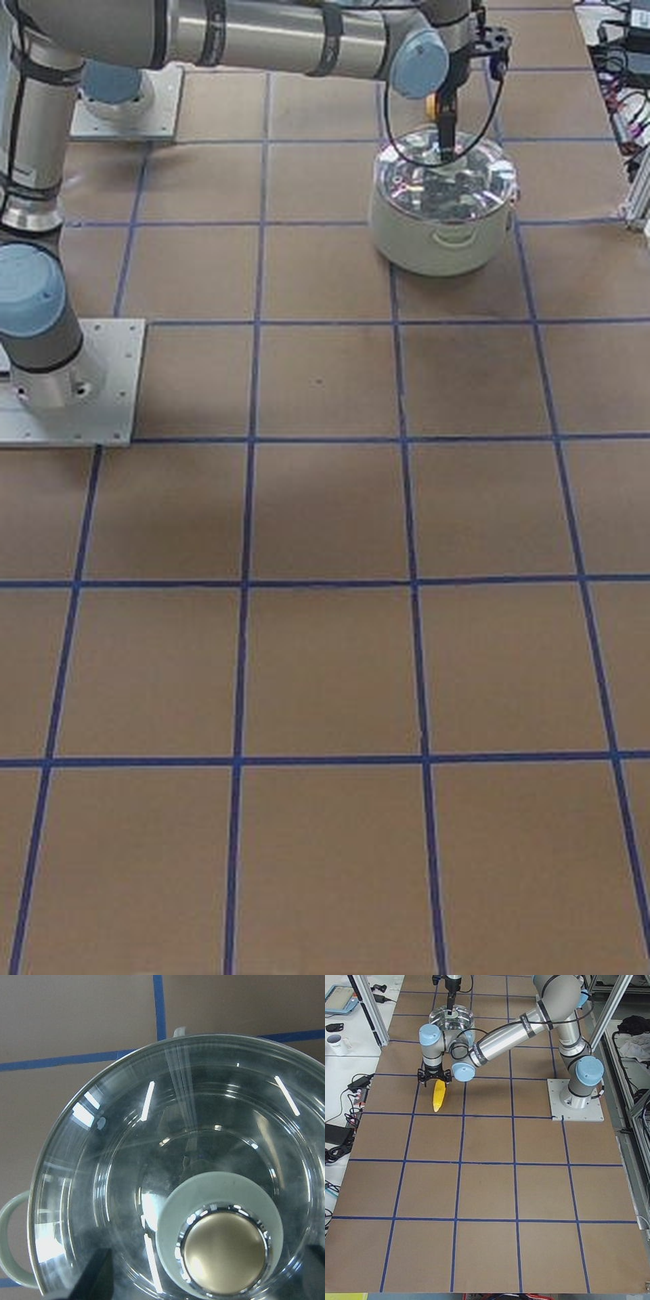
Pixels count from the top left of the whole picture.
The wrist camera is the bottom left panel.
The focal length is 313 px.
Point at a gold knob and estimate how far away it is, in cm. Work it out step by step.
Location: (225, 1249)
Edges: (192, 1227), (257, 1279)
Size in pixels = √((257 - 192)² + (1279 - 1227)²) = 83 px
Real size ≈ 3.7 cm
Distance from the camera = focal length × real size / size in pixels = 313 × 3.7 / 83 = 14.0 cm
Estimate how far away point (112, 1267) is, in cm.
13.6
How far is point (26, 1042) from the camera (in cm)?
34.5
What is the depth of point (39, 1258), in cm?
20.0
